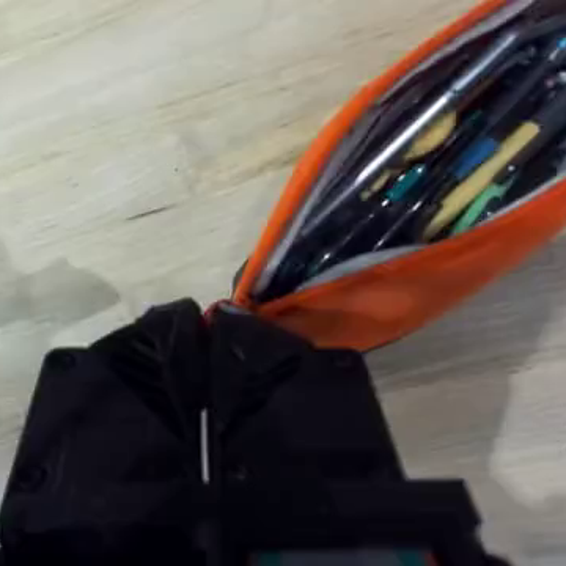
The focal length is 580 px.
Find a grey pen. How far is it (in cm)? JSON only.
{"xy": [503, 44], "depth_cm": 23.2}
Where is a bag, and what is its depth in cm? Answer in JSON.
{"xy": [423, 277], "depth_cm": 22.5}
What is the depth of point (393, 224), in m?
0.246
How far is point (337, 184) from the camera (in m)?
0.237
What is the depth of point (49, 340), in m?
0.380
